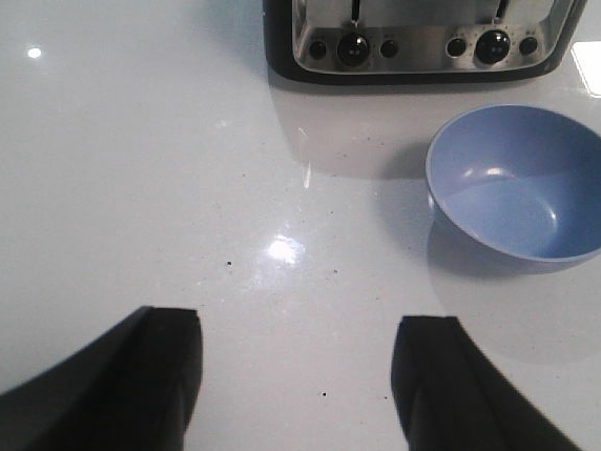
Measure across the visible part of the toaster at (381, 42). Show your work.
True size ≈ 25.5 cm
Edges: (265, 42), (568, 42)
Size in the image = 568 - 265 = 303 px
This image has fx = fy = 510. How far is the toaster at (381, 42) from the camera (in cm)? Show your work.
Distance from the camera = focal length * true size / size in the image = 510 * 25.5 / 303 = 42.9 cm
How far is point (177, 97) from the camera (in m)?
0.482
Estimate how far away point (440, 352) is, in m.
0.098
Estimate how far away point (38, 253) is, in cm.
39.2
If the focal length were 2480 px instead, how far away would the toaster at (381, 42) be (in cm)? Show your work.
Distance from the camera = focal length * true size / size in the image = 2480 * 25.5 / 303 = 208.7 cm
